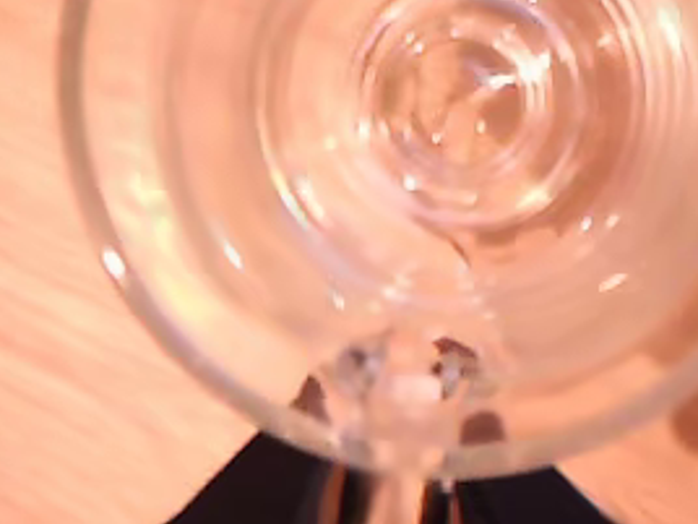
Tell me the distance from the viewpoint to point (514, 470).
Around 10.7 cm
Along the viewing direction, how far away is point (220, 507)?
Around 10.0 cm
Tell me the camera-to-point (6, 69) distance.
Around 22.9 cm
